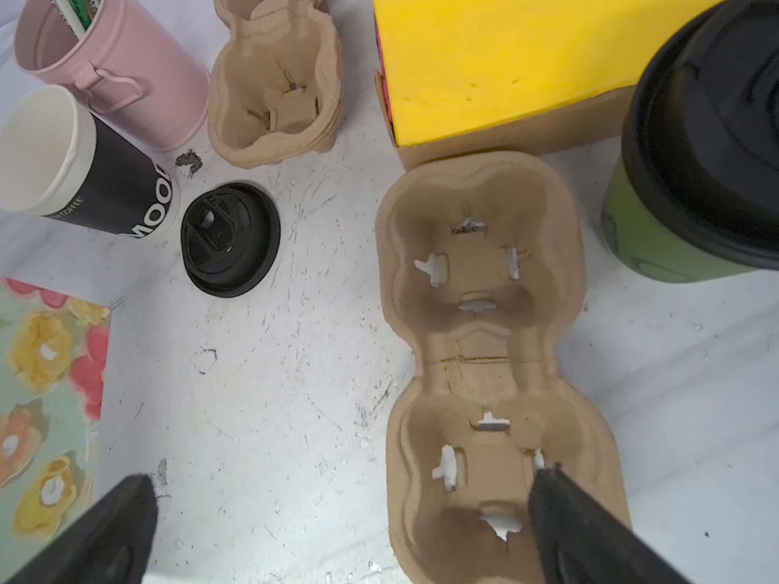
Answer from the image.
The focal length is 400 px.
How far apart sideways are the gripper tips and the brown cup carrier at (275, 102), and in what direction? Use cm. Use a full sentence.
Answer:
The TCP must translate sideways to align with the brown cup carrier at (275, 102), by 4.8 centimetres to the left.
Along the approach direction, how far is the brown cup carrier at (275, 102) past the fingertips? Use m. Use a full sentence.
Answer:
The axial distance from the jaws to the brown cup carrier at (275, 102) is 0.289 metres.
